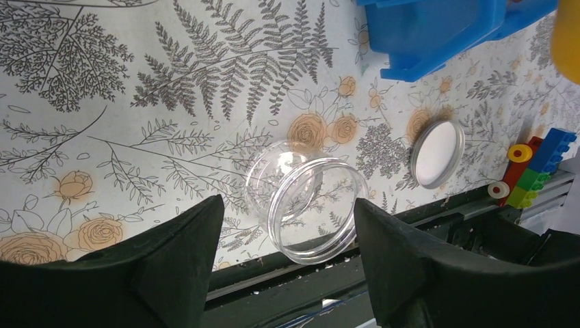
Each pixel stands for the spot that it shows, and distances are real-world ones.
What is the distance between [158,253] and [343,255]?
0.30 meters

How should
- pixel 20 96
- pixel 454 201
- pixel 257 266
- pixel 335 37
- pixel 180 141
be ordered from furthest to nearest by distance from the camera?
pixel 454 201 → pixel 257 266 → pixel 335 37 → pixel 180 141 → pixel 20 96

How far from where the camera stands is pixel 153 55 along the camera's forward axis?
0.604ft

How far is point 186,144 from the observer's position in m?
0.21

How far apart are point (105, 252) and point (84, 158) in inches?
5.38

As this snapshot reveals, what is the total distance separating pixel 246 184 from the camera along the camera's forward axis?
0.25 meters

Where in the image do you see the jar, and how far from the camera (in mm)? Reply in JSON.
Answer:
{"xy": [308, 206], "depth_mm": 287}

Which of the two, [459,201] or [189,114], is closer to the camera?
[189,114]

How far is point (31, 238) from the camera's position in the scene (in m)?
0.18

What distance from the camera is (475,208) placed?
1.532 feet

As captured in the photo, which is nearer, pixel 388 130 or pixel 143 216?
pixel 143 216

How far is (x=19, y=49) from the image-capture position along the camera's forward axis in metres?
0.15

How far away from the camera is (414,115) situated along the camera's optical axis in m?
0.32

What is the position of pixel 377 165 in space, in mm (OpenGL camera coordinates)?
(93, 2, -316)

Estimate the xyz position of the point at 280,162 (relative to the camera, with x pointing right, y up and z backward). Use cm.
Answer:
(-0.9, 0.4, -25.6)

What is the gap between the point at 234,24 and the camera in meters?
0.20

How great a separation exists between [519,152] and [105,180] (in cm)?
53.1

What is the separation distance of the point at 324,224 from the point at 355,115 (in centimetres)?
11.5
